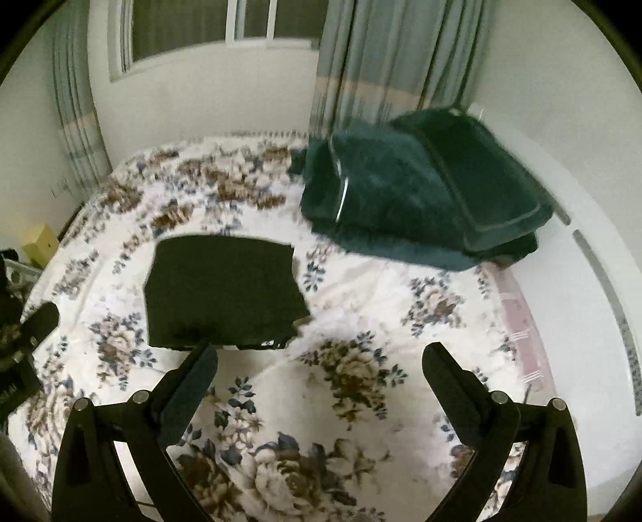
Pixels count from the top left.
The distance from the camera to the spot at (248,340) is 347 millimetres.
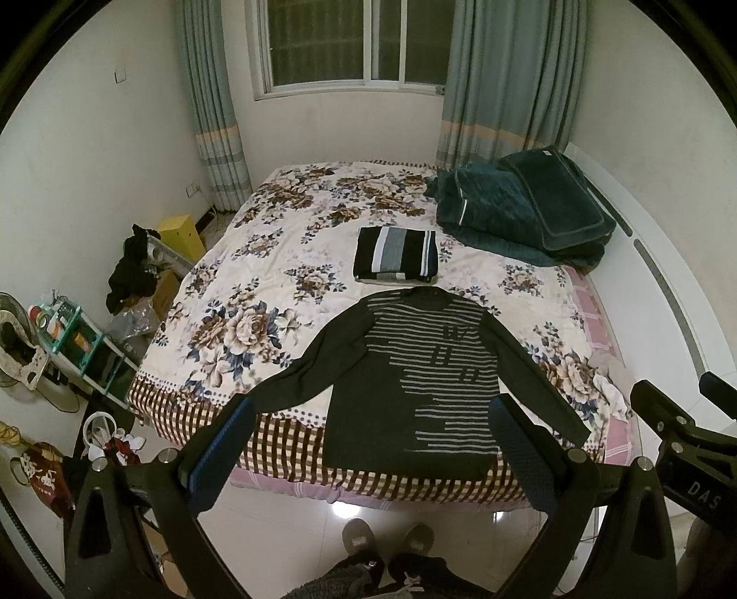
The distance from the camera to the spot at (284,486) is 578 millimetres.
